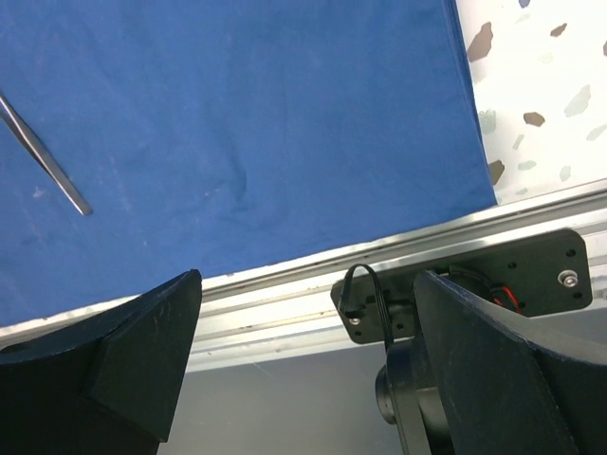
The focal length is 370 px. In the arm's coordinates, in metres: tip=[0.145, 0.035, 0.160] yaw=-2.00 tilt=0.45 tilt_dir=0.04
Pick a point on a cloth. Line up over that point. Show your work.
Cloth: pixel (232, 135)
Going straight down, the gripper lands at: (351, 168)
Offset right in the picture ~ -0.091 m
Offset up in the picture ~ 0.019 m
Picture right, in the arm's axes = (cos(yaw), sin(yaw)) = (cos(-2.00), sin(-2.00)) = (-0.416, -0.909)
Picture up, in the arm's axes = (-sin(yaw), cos(yaw)) = (0.909, -0.416)
Move = offset right * picture right + offset up * picture up = -0.091 * (-0.416, -0.909) + 0.019 * (0.909, -0.416) = (0.055, 0.075) m
Goal = tip + move = (0.145, 0.035) + (0.055, 0.075) = (0.200, 0.110) m
Length of the move = sqrt(0.055**2 + 0.075**2) = 0.093 m
Lined up to begin with (within 0.02 m)? 0.093 >= 0.02, so no
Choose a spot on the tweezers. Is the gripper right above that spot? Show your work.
Tweezers: pixel (20, 128)
Going straight down, the gripper lands at: (351, 168)
Offset right in the picture ~ -0.279 m
Offset up in the picture ~ 0.019 m
Picture right, in the arm's axes = (cos(yaw), sin(yaw)) = (cos(-2.00), sin(-2.00)) = (-0.416, -0.909)
Picture up, in the arm's axes = (-sin(yaw), cos(yaw)) = (0.909, -0.416)
Move = offset right * picture right + offset up * picture up = -0.279 * (-0.416, -0.909) + 0.019 * (0.909, -0.416) = (0.133, 0.246) m
Goal = tip + move = (0.145, 0.035) + (0.133, 0.246) = (0.278, 0.281) m
Length of the move = sqrt(0.133**2 + 0.246**2) = 0.280 m
Lined up (within 0.02 m)? 0.280 >= 0.02, so no
